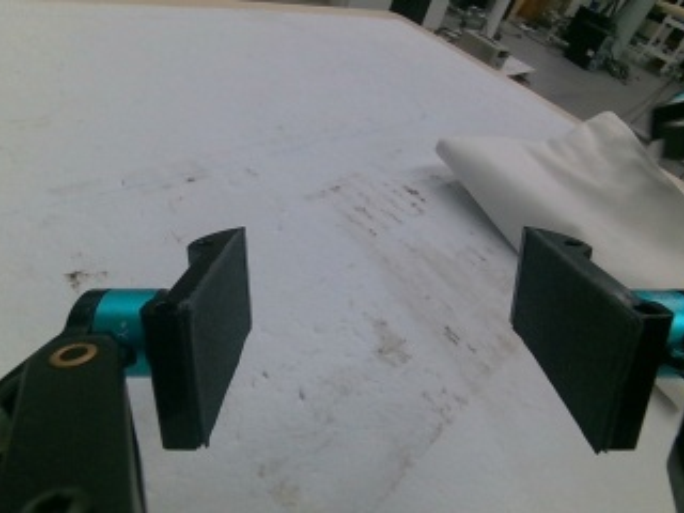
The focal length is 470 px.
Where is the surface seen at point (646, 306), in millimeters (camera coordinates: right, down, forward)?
(48, 8, 73)

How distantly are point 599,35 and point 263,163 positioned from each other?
164.59 inches

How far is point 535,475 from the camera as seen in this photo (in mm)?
160

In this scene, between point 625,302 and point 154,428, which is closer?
point 625,302

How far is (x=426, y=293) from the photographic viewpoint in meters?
0.21

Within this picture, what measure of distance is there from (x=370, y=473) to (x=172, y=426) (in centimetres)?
8.6

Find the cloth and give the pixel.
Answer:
[616, 193]

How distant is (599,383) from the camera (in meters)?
0.08

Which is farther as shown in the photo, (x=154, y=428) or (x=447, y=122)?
(x=447, y=122)

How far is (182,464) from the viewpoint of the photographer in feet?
0.42

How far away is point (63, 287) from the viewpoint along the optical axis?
0.16 meters

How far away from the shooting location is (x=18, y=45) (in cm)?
25.7

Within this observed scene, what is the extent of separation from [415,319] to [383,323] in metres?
0.02

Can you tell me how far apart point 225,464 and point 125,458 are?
0.09 metres

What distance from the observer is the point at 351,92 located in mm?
356

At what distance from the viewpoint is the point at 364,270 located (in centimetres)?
21.0

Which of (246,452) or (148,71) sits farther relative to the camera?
(148,71)

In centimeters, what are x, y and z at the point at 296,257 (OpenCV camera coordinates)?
(-2.0, 0.0, 20.3)
